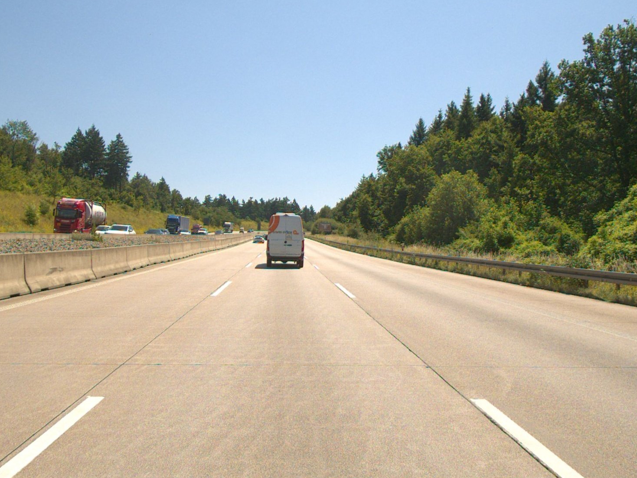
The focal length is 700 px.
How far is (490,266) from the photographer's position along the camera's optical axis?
31.8 meters

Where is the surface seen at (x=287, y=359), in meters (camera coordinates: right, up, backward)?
(-0.39, -1.44, -8.78)

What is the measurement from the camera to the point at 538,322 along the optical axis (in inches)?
526

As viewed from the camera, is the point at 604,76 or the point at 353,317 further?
the point at 604,76

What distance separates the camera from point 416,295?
64.0ft

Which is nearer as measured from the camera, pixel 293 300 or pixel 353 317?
pixel 353 317

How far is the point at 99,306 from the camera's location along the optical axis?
1536cm

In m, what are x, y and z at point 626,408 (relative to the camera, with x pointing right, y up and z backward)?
(2.84, -1.49, -6.53)

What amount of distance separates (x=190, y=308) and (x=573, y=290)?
1234 cm

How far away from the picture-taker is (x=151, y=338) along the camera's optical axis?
10.6 m

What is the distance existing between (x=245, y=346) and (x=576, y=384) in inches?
176

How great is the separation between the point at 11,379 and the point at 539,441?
213 inches

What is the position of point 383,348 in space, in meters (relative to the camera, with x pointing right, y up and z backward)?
(0.92, -1.47, -9.92)

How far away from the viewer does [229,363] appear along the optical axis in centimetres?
849

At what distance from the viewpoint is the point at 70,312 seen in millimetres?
13902

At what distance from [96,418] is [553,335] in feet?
25.8

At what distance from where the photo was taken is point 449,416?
6117 mm

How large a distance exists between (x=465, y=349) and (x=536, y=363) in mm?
1251

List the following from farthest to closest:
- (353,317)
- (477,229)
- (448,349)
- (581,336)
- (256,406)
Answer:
(477,229), (353,317), (581,336), (448,349), (256,406)

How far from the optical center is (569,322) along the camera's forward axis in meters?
13.4

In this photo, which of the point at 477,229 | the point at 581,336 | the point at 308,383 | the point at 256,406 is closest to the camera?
the point at 256,406

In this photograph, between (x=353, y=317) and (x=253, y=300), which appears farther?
(x=253, y=300)

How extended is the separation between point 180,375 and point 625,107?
5603 cm
